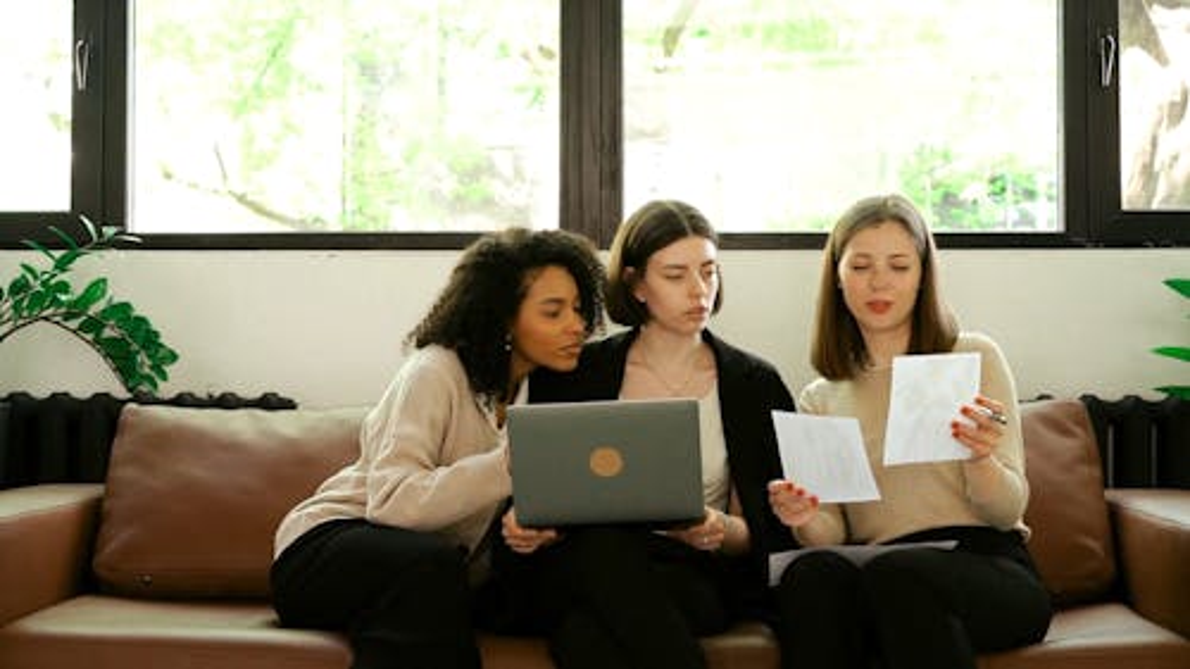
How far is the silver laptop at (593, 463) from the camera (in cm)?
182.1
